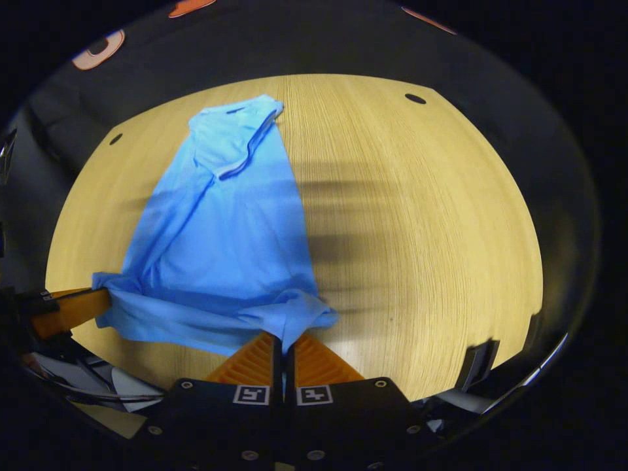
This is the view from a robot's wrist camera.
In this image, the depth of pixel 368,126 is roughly 11.6 inches.
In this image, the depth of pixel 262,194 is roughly 9.0 inches.
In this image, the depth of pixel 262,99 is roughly 12.7 inches.
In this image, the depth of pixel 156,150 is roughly 11.6 inches.
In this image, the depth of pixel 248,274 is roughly 7.5 inches.
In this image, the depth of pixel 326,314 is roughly 6.8 inches.
